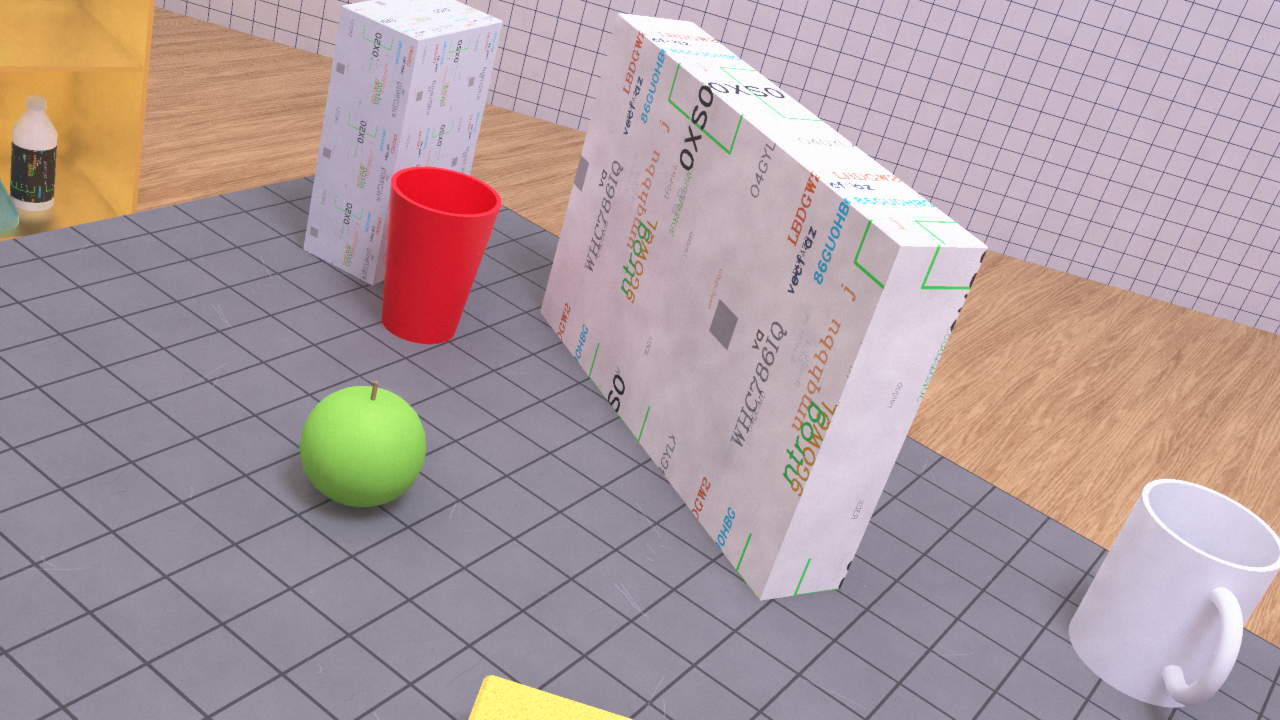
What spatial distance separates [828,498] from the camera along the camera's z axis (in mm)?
675

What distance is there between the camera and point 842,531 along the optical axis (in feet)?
2.284

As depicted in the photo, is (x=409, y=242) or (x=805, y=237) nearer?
(x=805, y=237)

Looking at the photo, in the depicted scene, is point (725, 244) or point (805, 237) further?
point (725, 244)

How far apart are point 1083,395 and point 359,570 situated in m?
2.252

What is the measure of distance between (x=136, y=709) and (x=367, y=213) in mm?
402

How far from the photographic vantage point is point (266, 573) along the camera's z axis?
2.027 ft

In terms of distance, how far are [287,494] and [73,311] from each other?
19.6 cm

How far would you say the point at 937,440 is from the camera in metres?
2.327

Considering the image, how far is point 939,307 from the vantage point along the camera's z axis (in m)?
0.632

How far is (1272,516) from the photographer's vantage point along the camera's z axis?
7.920 ft

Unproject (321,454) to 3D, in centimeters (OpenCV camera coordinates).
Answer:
(-15.4, 4.6, 64.6)

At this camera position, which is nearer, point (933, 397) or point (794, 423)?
point (794, 423)

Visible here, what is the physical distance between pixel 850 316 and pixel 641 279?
19.2cm

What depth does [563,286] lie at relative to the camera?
2.872ft

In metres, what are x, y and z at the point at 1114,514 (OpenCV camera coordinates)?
(0.806, 0.263, 2.267)

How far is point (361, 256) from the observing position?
87.2 cm
